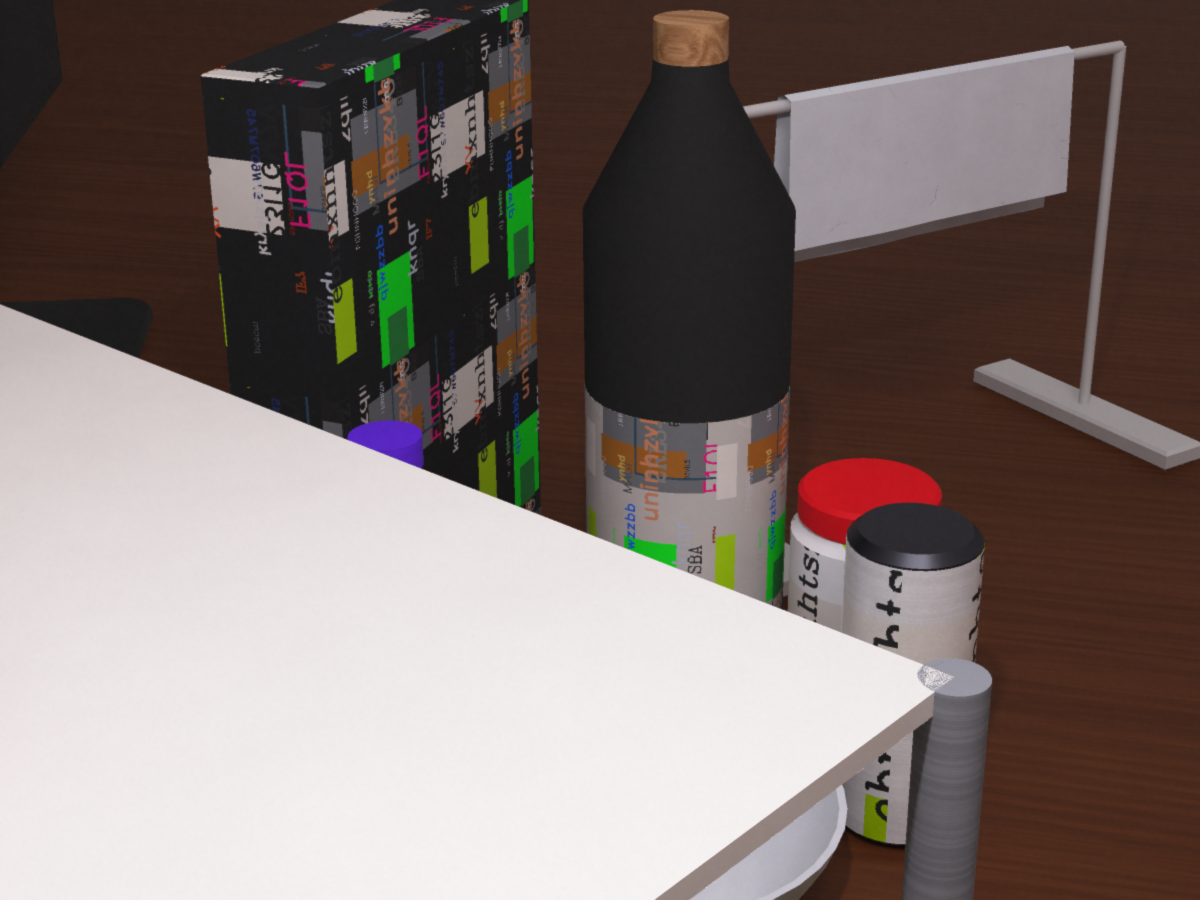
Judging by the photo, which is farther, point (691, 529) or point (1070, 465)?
point (1070, 465)

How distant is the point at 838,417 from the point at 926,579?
1.515 ft

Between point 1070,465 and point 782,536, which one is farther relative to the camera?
point 1070,465

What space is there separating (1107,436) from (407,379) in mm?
461

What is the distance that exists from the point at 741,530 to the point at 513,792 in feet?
1.321

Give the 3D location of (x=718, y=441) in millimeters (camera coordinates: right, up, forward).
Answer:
(49, 3, 794)

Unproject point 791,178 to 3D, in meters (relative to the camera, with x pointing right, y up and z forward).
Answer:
(0.097, 0.137, 0.977)

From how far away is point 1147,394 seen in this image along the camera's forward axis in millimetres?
1212

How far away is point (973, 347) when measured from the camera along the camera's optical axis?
4.225 ft

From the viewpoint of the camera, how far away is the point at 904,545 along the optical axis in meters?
0.734

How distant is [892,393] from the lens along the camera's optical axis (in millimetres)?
1217

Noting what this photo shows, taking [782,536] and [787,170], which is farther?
[787,170]

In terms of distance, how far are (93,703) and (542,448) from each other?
0.694m

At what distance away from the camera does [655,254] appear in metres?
0.762

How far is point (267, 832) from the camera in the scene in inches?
16.15

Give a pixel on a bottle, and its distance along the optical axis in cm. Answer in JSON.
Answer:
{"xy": [690, 325], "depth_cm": 77.1}

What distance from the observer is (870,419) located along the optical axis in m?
1.179

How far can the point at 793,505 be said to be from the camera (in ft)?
3.515
